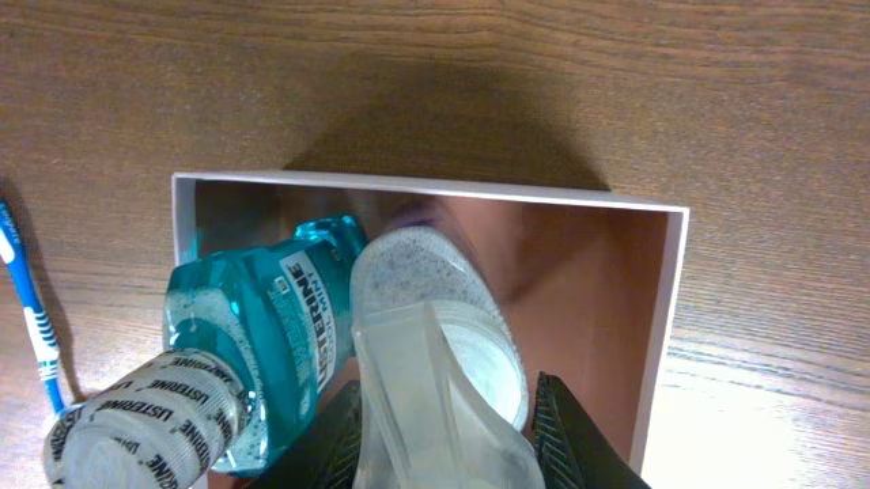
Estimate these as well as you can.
### In the robot's wrist image, does the tool tip move up or down to aim at the mouthwash bottle?
Down

